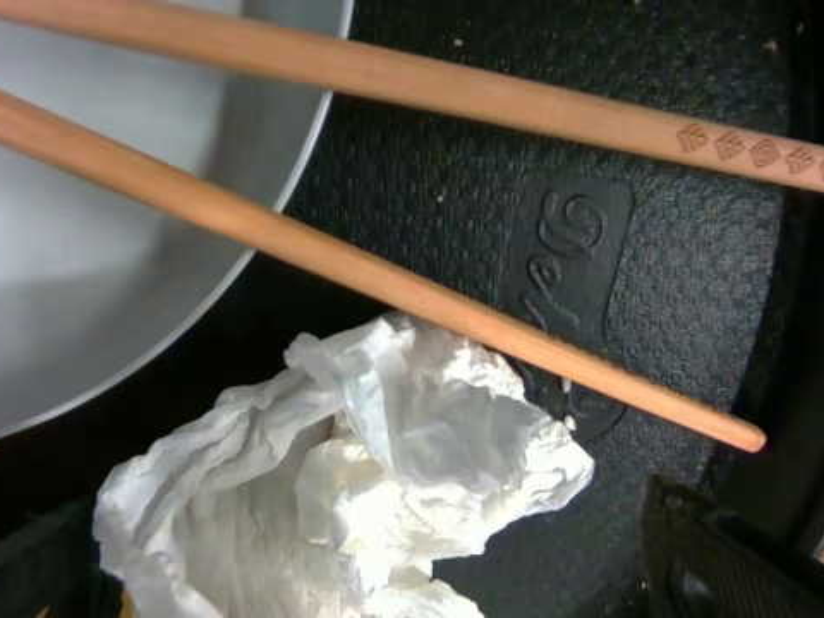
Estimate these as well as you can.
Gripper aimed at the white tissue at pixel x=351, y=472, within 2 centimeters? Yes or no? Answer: Yes
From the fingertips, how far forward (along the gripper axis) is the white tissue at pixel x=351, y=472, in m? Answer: 0.006
